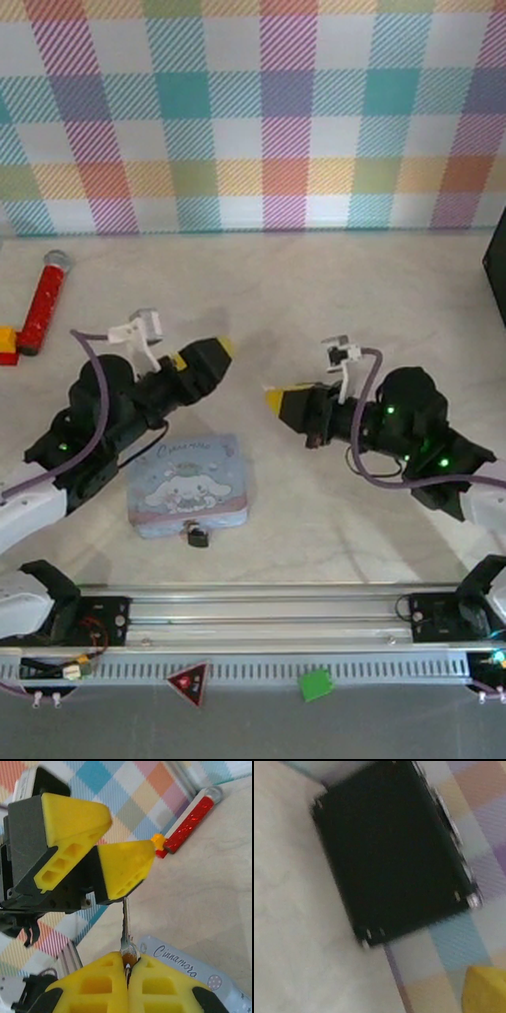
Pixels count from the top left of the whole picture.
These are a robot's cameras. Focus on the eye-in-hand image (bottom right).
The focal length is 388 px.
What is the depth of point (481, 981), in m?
0.08
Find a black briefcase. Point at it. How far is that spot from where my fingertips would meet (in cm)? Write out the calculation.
Where the fingertips would meet: at (334, 988), depth ≈ 9.3 cm
Black briefcase: at (396, 851), depth ≈ 63.9 cm
Ahead = object depth - fingertip depth = 63.9 - 9.3 = 54.6 cm
Right of the fingertips ≈ 10.7 cm
Down from the fingertips ≈ -2.0 cm
Total distance = √(ahead² + right² + down²) = √(54.6² + 10.7² + (-2.0)²) = 55.7 cm
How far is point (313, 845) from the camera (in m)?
0.70
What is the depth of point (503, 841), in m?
0.73
